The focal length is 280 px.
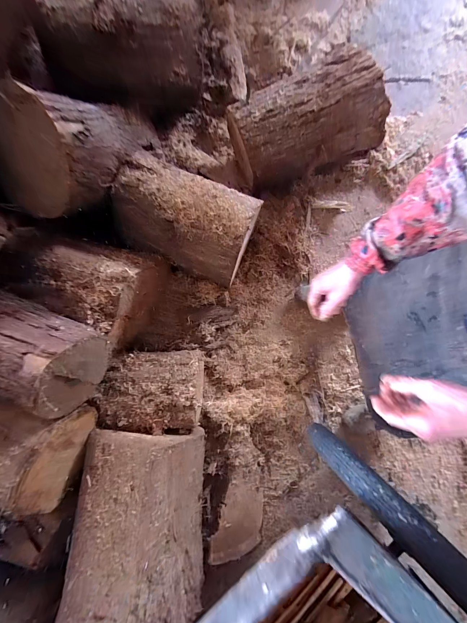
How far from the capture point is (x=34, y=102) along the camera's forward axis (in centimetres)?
70.0

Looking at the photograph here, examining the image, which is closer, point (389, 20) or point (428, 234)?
point (428, 234)

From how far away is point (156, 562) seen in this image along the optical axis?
70.8 centimetres

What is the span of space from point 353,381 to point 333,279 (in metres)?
0.79

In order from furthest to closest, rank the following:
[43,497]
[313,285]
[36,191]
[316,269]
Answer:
[316,269]
[36,191]
[43,497]
[313,285]

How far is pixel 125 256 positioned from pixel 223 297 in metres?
0.40

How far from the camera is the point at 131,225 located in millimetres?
985

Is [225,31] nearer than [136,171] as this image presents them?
No

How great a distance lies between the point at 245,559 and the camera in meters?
1.01

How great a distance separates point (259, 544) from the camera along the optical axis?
103.2 cm

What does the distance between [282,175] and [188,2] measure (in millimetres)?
666

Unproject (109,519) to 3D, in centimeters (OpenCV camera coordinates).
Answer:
(-33.0, 55.4, 73.6)

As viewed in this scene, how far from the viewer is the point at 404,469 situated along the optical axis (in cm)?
107.4

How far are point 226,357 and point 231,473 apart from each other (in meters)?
0.42

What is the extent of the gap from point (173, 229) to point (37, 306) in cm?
46.5

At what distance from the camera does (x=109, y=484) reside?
0.75 meters

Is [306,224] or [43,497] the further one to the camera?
[306,224]

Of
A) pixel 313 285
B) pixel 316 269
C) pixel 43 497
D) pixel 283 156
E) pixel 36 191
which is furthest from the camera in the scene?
pixel 316 269

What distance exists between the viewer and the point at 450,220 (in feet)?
1.24

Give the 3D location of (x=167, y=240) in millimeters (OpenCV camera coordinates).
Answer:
(-232, -247, 968)

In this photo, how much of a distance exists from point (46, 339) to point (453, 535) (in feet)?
4.96

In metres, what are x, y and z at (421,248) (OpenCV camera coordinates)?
(0.298, -0.100, 0.439)

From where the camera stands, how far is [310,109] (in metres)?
0.96
